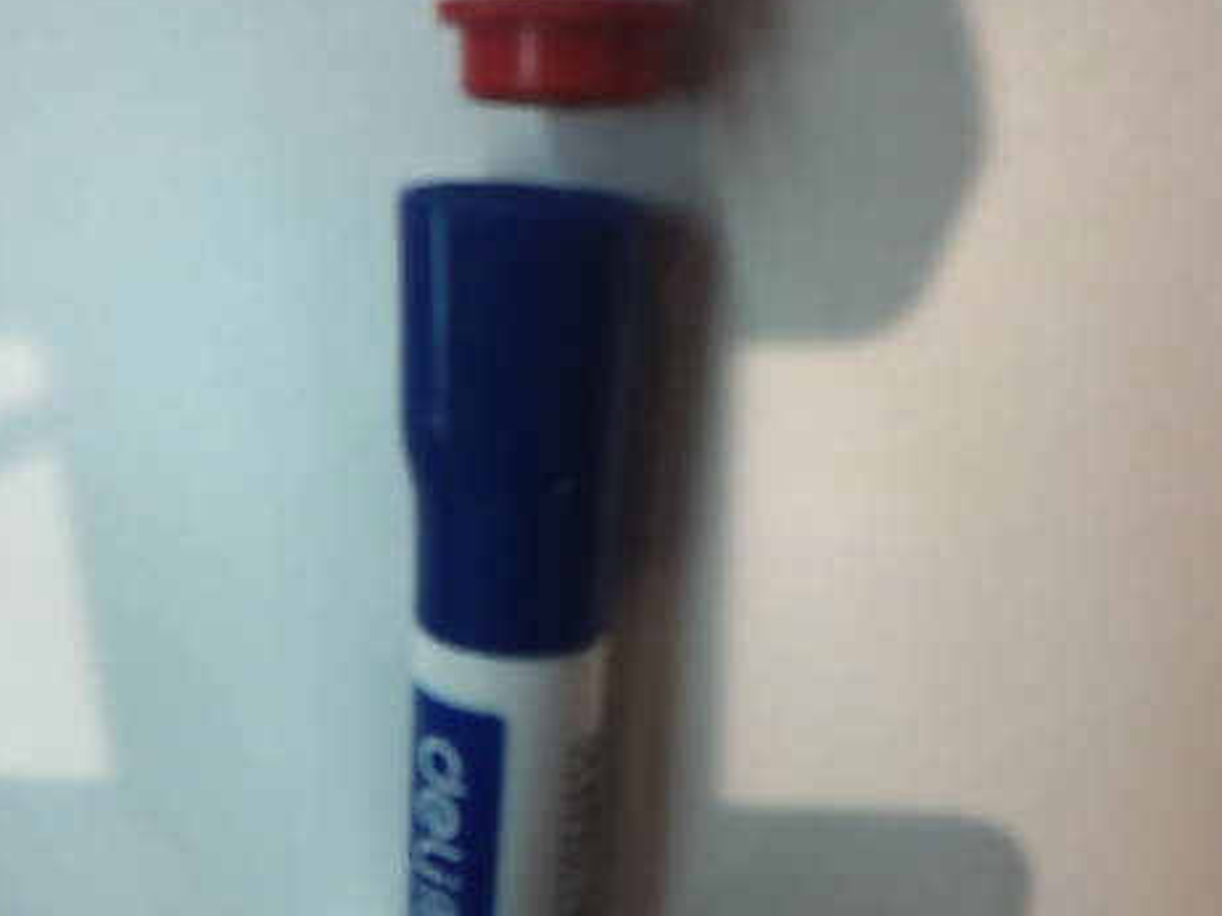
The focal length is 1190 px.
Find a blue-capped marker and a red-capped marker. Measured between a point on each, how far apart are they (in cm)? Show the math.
Blue-capped marker: at (518, 270), depth: about 7.5 cm
Red-capped marker: at (555, 32), depth: about 7.0 cm
Offset across the image: about 1.2 cm
Depth offset = 7.5 - 7.0 = 0.5 cm
Total distance = sqrt(offset across the image^2 + depth offset^2) = sqrt(1.2^2 + 0.5^2) = 1.3 cm
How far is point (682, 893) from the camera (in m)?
0.108
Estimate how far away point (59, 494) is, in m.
0.099
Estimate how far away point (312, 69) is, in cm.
8.5
